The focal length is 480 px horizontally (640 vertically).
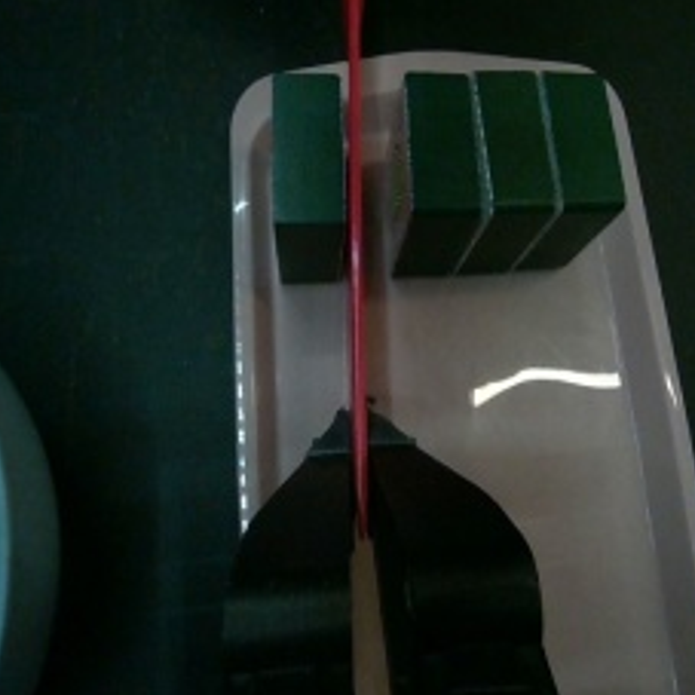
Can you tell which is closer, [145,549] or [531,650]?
[531,650]

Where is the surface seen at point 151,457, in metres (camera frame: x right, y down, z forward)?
(-0.063, 0.026, 0.152)

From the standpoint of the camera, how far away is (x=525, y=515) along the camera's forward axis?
15.5cm

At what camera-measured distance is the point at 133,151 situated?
0.170 meters

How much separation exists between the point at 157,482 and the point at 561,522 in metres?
0.131

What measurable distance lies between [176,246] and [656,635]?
186 mm

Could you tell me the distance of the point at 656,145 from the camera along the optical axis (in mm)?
192

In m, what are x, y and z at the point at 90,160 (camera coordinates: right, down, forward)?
(-0.090, -0.049, 0.167)

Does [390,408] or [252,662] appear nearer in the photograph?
[252,662]

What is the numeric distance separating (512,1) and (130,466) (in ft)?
0.640

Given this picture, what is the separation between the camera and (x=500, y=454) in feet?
0.518

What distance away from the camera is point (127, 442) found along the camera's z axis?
0.152 m

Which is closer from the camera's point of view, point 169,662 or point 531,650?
point 531,650

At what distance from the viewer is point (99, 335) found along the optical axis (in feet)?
0.517

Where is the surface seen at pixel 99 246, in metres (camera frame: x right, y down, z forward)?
(-0.085, -0.026, 0.163)

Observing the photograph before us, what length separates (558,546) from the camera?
154 millimetres

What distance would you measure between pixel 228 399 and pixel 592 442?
0.123 metres

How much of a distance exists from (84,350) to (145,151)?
5.7cm

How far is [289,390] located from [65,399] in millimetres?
72

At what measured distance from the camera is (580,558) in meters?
0.154

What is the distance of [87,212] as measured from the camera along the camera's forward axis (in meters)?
0.164
